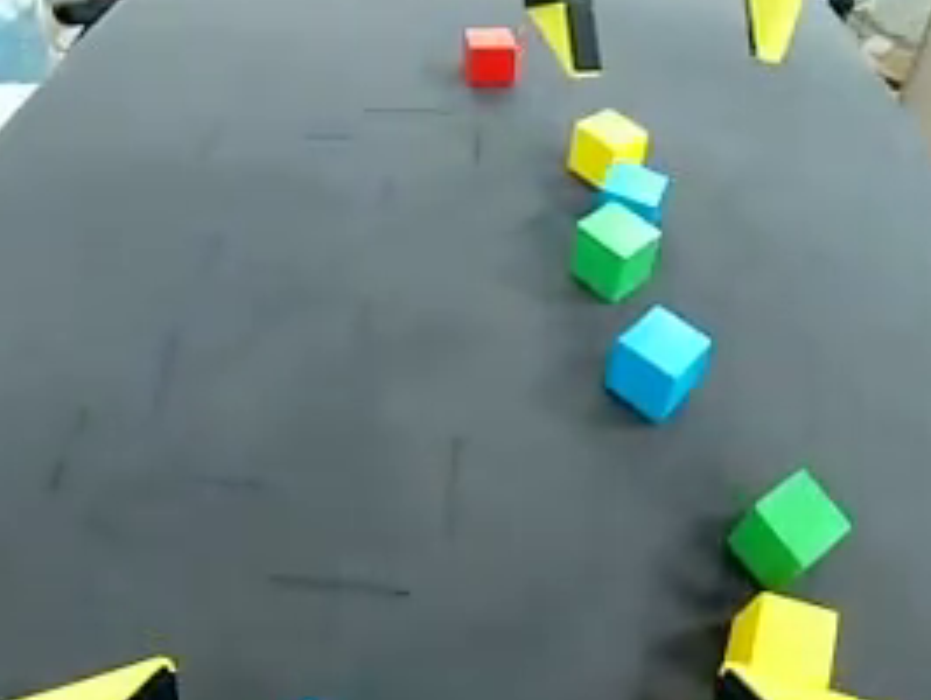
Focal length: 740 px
### If I'm looking through this camera, how far away is the green cube at pixel column 614, row 246? (Unit: cm) Answer in JSON.
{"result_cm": 32.1}

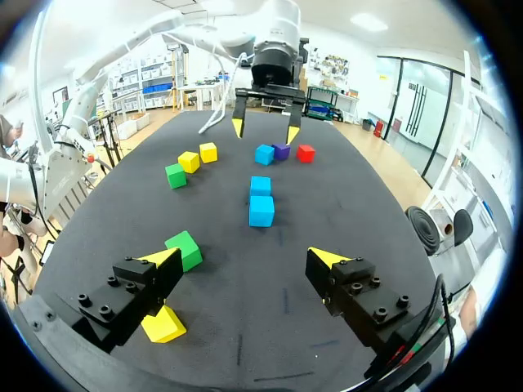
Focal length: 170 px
### If I'm looking through this camera, how far away is the green cube at pixel column 191, row 256? (Unit: cm) Answer in JSON.
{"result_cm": 16.4}

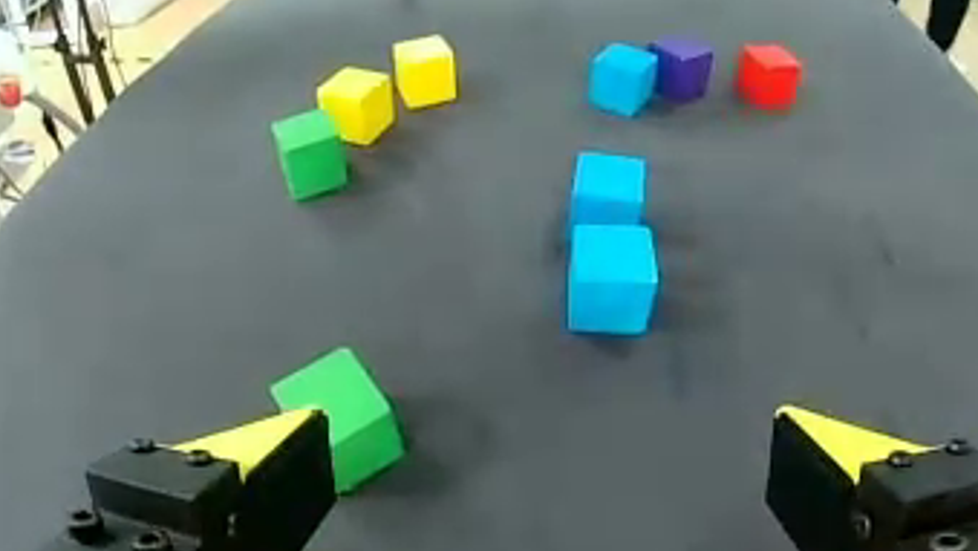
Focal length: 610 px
### If I'm looking through this camera, how far away is the green cube at pixel column 364, row 434? (Unit: cm) Answer in JSON.
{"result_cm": 16.3}

